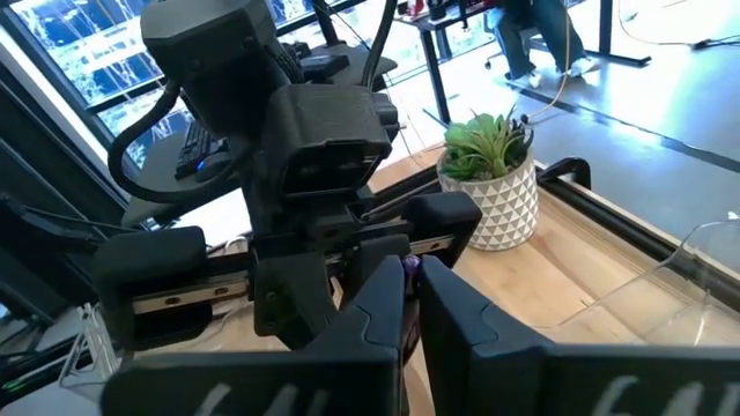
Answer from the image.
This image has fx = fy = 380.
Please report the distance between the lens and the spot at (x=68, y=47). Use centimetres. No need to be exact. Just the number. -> 288
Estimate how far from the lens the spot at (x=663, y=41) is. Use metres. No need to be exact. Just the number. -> 3.02
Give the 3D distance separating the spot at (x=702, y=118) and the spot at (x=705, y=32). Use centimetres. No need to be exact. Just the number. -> 129
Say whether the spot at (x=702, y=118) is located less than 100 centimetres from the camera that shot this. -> Nope
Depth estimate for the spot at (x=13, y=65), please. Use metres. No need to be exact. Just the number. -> 2.46
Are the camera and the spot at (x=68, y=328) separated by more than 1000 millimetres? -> Yep
